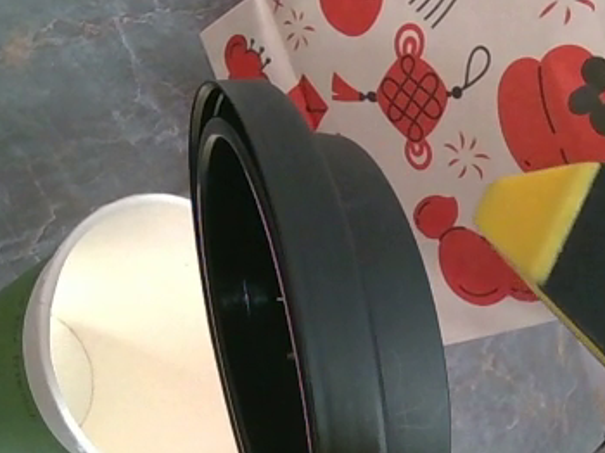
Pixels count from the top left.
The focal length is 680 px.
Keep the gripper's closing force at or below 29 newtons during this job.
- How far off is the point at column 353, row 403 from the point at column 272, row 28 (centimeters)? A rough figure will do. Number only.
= 32
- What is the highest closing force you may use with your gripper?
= You may use up to 29 newtons of closing force.
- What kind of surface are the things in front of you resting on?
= A grey, marble-look surface
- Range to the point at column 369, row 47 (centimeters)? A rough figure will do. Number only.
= 33
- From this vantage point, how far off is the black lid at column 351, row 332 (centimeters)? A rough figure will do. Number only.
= 7
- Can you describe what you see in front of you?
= A round black lid-like piece is in the middle of the view, partly covering a container with a pale cream inside and a green outside. Behind it is a pale sheet or bag printed with red and black festive designs, including a knot with a tassel. A yellow-tipped gripper finger comes in from the right.
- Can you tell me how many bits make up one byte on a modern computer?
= Eight bits
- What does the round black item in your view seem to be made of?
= Plastic
